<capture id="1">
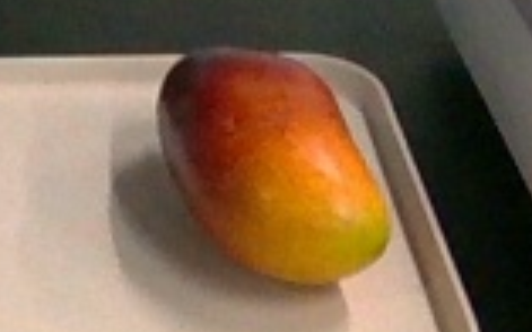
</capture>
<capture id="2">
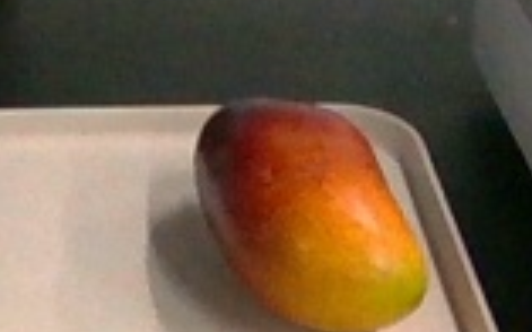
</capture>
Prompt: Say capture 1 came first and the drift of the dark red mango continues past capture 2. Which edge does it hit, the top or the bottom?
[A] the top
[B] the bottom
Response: B

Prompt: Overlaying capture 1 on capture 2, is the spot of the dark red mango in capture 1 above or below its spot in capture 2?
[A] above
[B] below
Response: A

